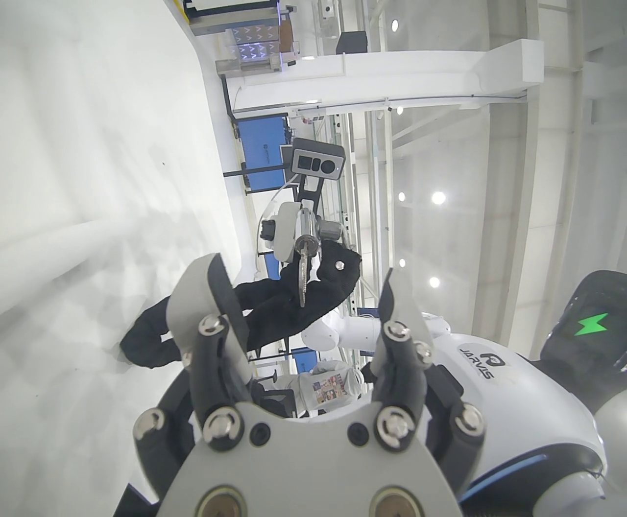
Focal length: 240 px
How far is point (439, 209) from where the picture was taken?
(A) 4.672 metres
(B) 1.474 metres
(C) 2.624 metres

A

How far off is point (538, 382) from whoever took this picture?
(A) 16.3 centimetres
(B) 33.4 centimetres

B

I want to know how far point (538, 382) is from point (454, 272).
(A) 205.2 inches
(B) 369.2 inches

A

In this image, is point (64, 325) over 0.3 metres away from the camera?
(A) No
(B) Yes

A

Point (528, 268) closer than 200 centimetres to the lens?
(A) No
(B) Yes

A

